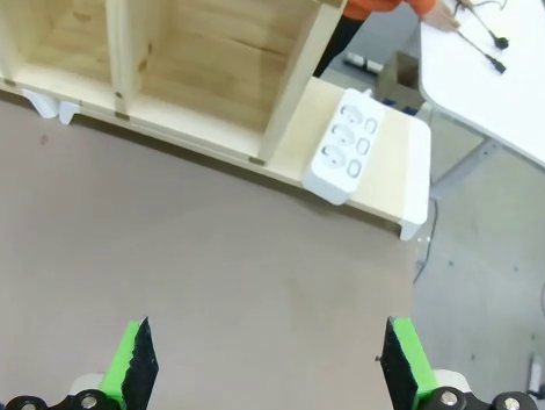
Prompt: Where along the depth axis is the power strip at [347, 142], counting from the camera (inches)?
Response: 22.3 inches.

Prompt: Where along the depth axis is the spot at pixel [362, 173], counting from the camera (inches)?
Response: 21.6 inches.

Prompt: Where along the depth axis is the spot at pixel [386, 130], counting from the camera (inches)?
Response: 25.5 inches.

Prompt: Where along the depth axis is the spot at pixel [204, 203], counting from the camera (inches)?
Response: 22.6 inches.

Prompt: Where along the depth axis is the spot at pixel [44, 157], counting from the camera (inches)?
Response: 21.3 inches.

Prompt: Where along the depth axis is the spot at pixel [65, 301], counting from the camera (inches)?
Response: 18.5 inches.

